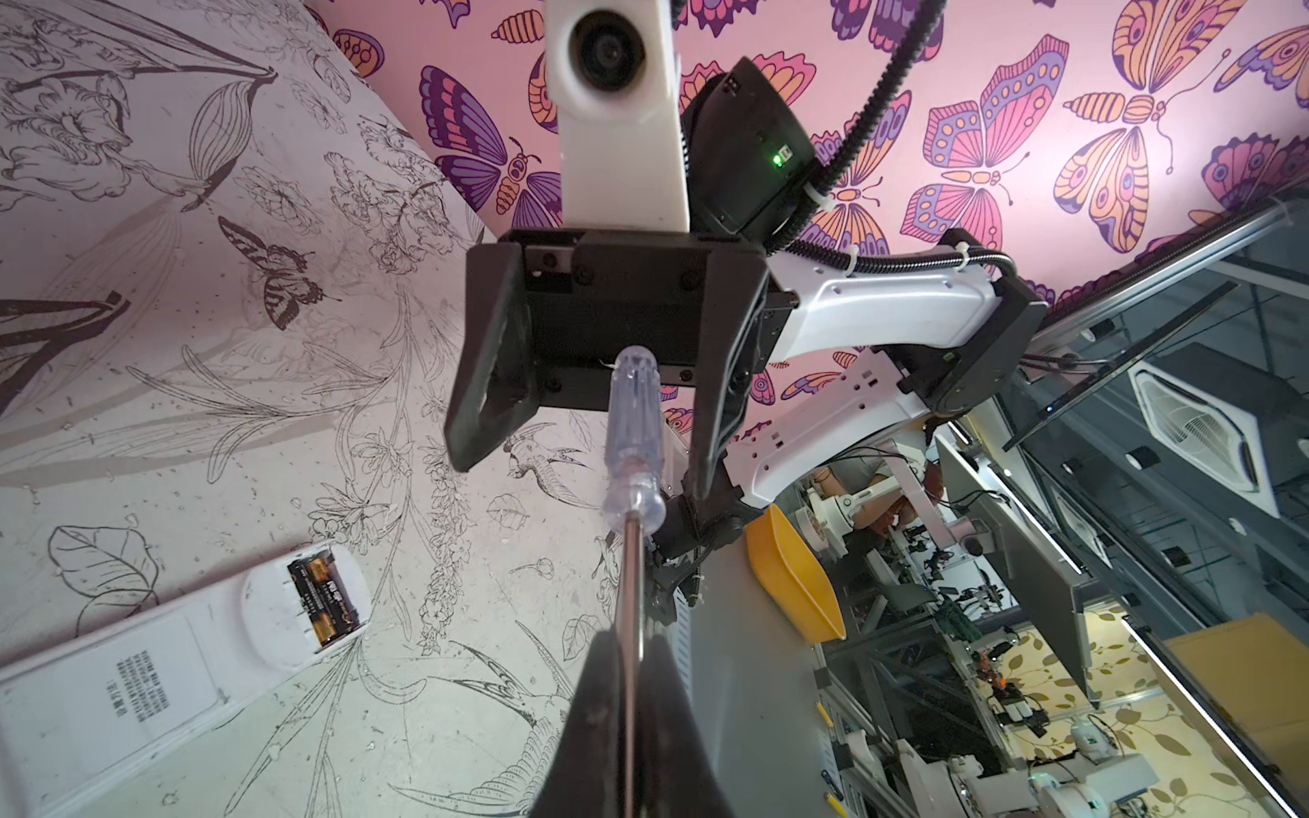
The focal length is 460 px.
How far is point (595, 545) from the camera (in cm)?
50.2
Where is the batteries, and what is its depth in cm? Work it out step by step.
Pixel: (322, 599)
Edges: (307, 555), (342, 637)
Apparent size = sqrt((342 - 307)**2 + (637 - 555)**2) = 89 px
Real size ~ 4.7 cm
Distance = focal length * real size / apparent size = 460 * 4.7 / 89 = 24.3 cm
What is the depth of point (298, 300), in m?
0.355
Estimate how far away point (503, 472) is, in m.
0.445
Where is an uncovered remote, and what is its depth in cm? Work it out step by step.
Pixel: (143, 686)
Edges: (147, 611), (197, 734)
Apparent size = sqrt((197 - 147)**2 + (734 - 611)**2) = 133 px
Real size ~ 5.3 cm
Distance = focal length * real size / apparent size = 460 * 5.3 / 133 = 18.3 cm
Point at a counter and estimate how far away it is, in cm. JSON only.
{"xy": [213, 440], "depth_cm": 26.4}
